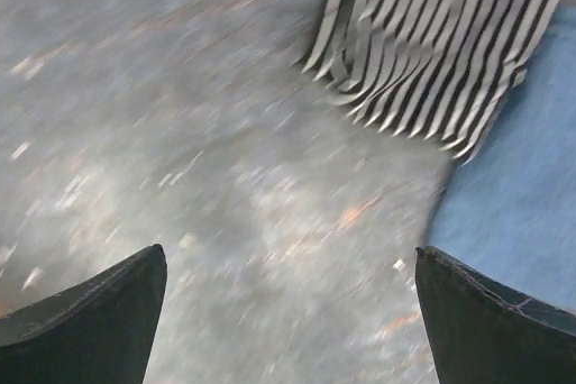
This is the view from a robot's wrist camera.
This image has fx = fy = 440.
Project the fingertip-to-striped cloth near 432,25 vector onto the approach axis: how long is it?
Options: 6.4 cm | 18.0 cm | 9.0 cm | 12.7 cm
18.0 cm
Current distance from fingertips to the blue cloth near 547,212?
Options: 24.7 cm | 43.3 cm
24.7 cm
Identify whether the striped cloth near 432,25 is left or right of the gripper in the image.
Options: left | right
right
